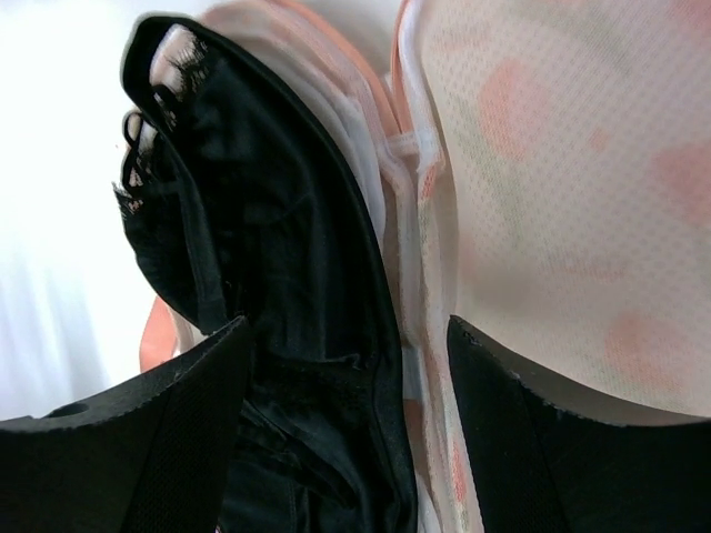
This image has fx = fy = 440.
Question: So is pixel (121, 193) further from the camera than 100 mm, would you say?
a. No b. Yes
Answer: b

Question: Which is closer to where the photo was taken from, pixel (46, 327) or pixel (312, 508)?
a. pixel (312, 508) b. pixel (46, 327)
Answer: a

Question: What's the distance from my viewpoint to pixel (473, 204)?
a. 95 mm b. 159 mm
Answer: b

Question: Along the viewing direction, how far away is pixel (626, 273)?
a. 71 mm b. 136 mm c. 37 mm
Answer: b

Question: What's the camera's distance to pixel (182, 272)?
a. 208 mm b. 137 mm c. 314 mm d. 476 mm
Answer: a

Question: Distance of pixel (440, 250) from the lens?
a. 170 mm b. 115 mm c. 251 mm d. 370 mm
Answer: a

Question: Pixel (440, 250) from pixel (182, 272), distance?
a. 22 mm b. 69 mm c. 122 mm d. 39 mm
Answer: c

